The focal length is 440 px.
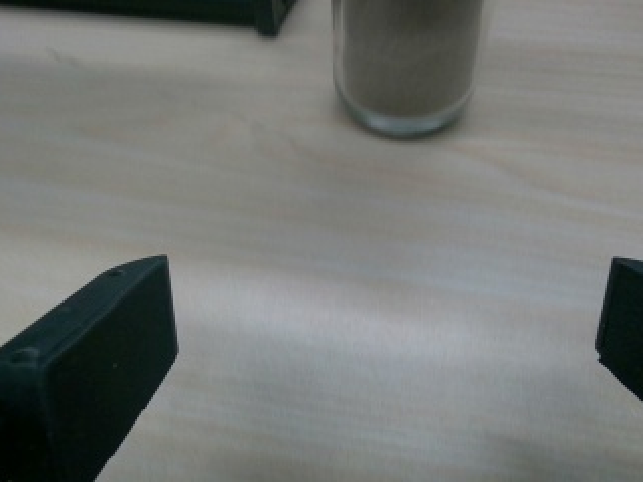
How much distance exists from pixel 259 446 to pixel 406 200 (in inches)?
4.97

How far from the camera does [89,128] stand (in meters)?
0.262

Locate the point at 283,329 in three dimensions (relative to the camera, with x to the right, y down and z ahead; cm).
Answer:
(-1.5, 3.5, 17.3)

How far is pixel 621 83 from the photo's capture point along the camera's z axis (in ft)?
0.864

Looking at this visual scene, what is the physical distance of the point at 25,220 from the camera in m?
0.217

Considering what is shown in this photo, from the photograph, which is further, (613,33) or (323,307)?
(613,33)

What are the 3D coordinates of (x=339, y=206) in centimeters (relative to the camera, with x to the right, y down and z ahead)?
(0.9, -1.7, 21.2)

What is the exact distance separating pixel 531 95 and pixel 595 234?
0.110 m

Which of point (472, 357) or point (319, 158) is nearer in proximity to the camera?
point (472, 357)

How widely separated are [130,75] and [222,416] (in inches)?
9.48

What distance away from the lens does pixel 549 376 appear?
15.5 centimetres

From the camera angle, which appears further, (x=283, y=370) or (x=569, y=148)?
(x=569, y=148)

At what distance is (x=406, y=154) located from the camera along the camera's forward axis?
0.233m

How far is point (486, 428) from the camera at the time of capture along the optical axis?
0.477 ft

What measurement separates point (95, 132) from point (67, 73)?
0.077 m

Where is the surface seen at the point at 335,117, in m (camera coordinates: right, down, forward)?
(0.009, -0.072, 0.257)

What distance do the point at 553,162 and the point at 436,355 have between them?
13.0 cm

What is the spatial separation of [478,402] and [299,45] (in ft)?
0.861

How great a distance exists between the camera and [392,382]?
0.157m

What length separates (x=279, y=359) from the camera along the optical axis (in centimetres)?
16.5

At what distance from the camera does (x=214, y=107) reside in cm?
26.8
